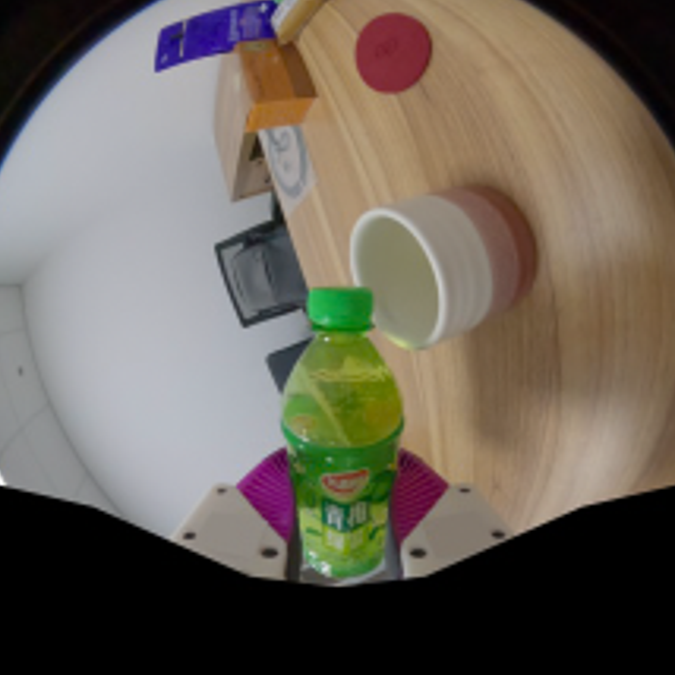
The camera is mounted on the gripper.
Query: What distance separates the wooden table located at <395, 143> from the camera? A rough figure will do.
Result: I'd estimate 172 mm.
Query: Depth check: which is nearer the camera, the surface at <247, 433> or the green bottle?
Result: Closer: the green bottle
Query: Checking: how far is the white cup located at <421, 263> from the surface at <238, 443>? A rough figure will do.
Result: Best guess: 1768 mm.
